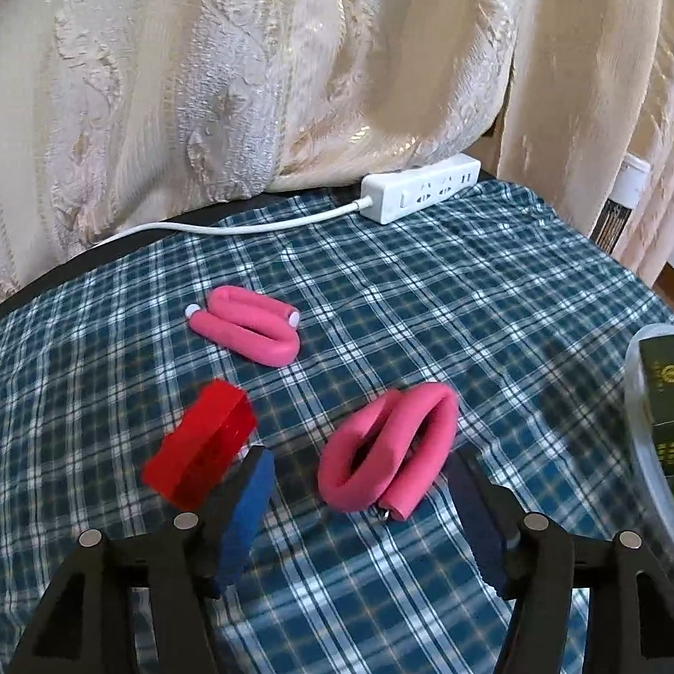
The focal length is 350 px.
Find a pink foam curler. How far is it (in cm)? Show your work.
Position in the image: (393, 418)
Edge pixels: (347, 418), (435, 476)
Span in pixels = √((435 − 347)² + (476 − 418)²) = 105 px
Real span ≈ 4.9 cm
Distance = focal length × real span / span in pixels = 350 × 4.9 / 105 = 16.3 cm
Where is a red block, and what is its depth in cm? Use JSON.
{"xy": [193, 458], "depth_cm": 13.4}
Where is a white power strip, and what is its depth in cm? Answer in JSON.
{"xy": [396, 194], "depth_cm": 30.2}
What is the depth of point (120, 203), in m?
0.26
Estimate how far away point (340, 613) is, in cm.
12.3
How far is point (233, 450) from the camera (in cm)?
16.4
